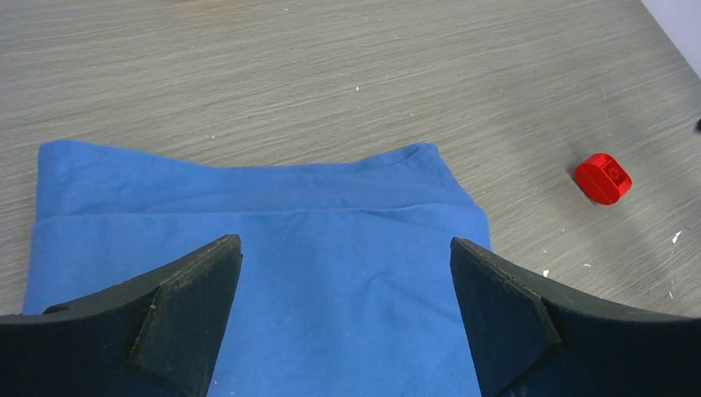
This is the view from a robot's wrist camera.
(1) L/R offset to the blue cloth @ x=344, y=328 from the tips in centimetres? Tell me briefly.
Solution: 0.2 cm left.
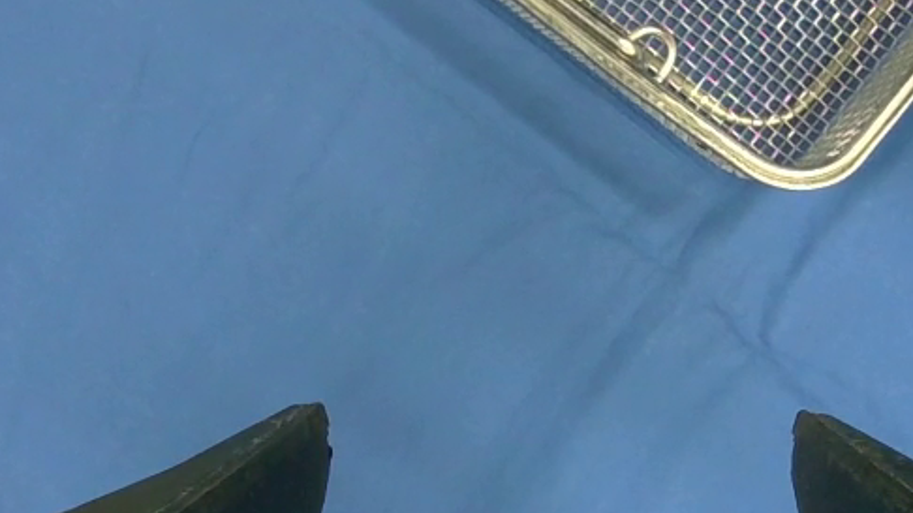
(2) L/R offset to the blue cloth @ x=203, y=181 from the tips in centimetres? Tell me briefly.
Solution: 14.6 cm left.
